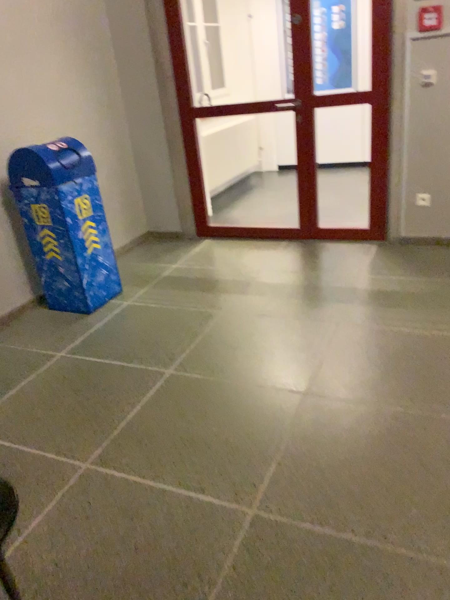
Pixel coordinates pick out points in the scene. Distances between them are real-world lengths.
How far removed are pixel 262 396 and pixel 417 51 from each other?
2.49 m

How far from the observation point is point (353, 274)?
3436 millimetres

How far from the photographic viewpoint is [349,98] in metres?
3.61

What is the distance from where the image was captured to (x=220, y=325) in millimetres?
2955

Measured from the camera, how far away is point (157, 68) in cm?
403

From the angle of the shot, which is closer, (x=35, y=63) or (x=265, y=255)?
(x=35, y=63)

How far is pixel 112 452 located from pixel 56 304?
1550 millimetres

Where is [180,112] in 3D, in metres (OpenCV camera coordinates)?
(-0.36, -1.48, 4.07)

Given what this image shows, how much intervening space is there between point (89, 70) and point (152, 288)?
179 cm

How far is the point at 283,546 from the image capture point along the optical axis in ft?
5.13

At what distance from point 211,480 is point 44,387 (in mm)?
1137

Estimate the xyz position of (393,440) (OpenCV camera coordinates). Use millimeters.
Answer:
(661, 573, 1938)

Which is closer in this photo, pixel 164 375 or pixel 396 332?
pixel 164 375

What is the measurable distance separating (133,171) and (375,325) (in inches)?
107

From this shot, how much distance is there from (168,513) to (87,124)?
310 centimetres

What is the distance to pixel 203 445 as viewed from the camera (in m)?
2.03

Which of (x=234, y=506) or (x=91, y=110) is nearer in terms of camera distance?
(x=234, y=506)

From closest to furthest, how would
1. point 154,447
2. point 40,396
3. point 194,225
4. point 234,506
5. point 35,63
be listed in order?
point 234,506 < point 154,447 < point 40,396 < point 35,63 < point 194,225

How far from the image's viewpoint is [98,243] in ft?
11.0

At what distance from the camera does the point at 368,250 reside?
12.5 ft

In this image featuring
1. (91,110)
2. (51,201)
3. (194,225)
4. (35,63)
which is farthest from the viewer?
(194,225)

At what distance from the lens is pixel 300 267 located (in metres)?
3.71

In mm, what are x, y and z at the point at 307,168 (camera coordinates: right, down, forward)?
(634, -951, 3797)
